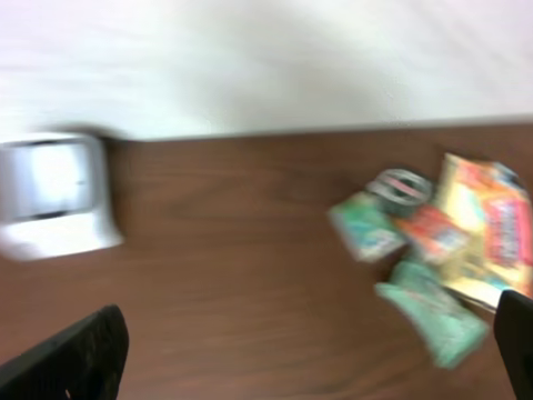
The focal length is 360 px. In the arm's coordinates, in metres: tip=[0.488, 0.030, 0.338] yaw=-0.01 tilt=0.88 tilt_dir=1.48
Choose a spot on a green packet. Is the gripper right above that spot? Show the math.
Green packet: pixel (452, 331)
Going straight down, the gripper lands at: (273, 361)
Offset right in the picture: about 0.197 m
Offset up in the picture: about 0.032 m
Picture right, in the arm's axes = (cos(yaw), sin(yaw)) = (cos(-0.01), sin(-0.01)) = (1.000, -0.010)
Picture up, in the arm's axes = (-sin(yaw), cos(yaw)) = (0.010, 1.000)
Move = offset right * picture right + offset up * picture up = 0.197 * (1.000, -0.010) + 0.032 * (0.010, 1.000) = (0.197, 0.030) m
Goal = tip + move = (0.488, 0.030) + (0.197, 0.030) = (0.685, 0.060) m
Distance to move = sqrt(0.197^2 + 0.030^2) = 0.199 m
Lined up (within 0.02 m)? 0.199 >= 0.02, so no
